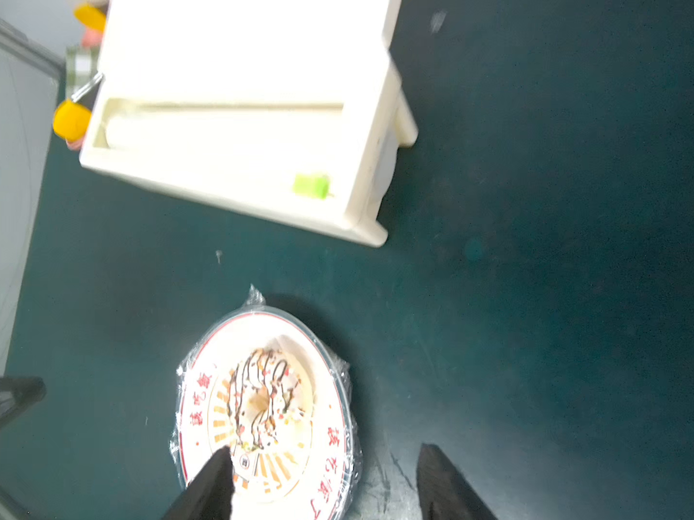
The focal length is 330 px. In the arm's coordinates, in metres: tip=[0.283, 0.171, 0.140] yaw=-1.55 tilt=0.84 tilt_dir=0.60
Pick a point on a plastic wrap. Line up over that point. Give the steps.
Plastic wrap: at (248, 405)
Spot straight below the gripper: (430, 414)
Offset right in the picture: about -0.128 m
Offset up in the picture: about 0.000 m
Picture right, in the arm's axes = (cos(yaw), sin(yaw)) = (cos(-1.55), sin(-1.55)) = (0.021, -1.000)
Picture up, in the arm's axes = (-sin(yaw), cos(yaw)) = (1.000, 0.021)
Move = offset right * picture right + offset up * picture up = -0.128 * (0.021, -1.000) + 0.000 * (1.000, 0.021) = (-0.003, 0.128) m
Goal = tip + move = (0.283, 0.171) + (-0.003, 0.128) = (0.280, 0.299) m
Length of the move = sqrt((-0.003)^2 + 0.128^2) = 0.128 m
Lined up before the move (within 0.02 m)? 0.128 >= 0.02, so no
